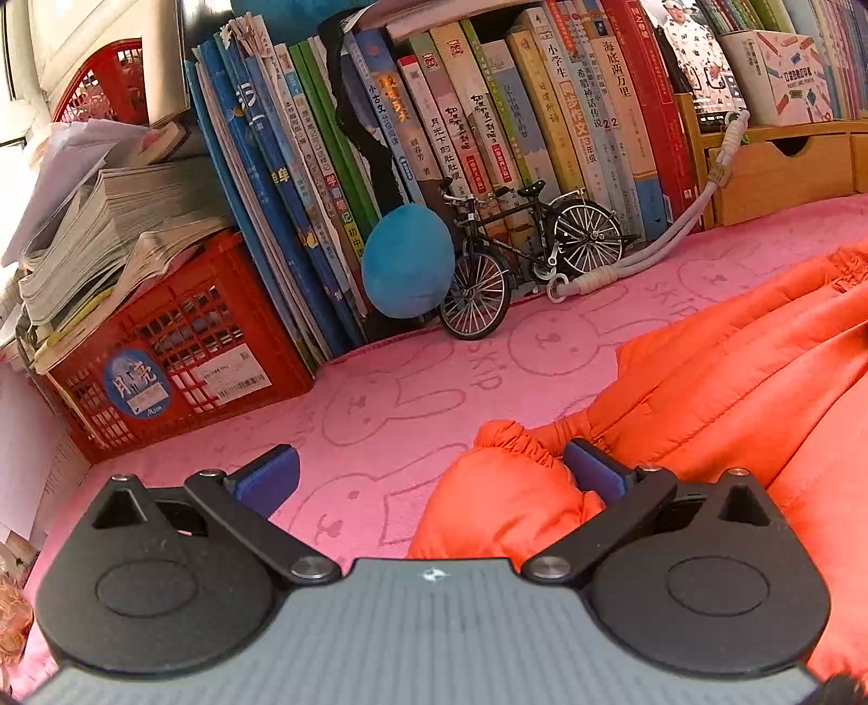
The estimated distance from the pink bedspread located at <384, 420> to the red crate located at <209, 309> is 16.4 centimeters.
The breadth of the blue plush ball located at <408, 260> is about 6.1 centimeters.
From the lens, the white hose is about 26.8 centimeters away.
